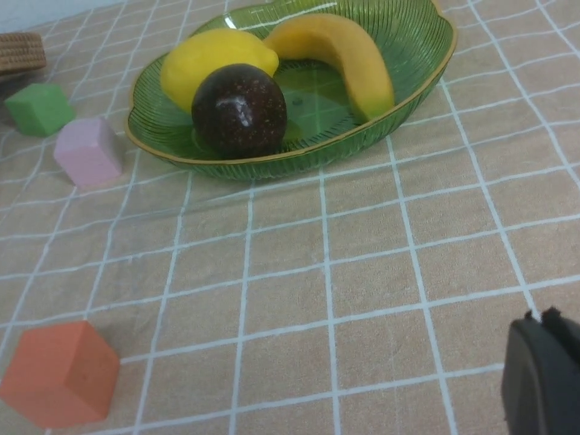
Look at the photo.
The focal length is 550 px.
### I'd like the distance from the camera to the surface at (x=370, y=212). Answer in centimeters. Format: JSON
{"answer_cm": 32.3}

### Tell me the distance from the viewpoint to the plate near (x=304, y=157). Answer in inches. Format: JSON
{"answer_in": 13.1}

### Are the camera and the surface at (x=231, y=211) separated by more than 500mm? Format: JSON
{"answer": false}

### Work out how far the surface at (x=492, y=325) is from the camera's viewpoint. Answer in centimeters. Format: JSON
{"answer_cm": 24.6}

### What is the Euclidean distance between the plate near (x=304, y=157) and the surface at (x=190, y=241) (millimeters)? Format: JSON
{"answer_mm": 90}

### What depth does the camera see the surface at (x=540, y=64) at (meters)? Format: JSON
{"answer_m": 0.382}

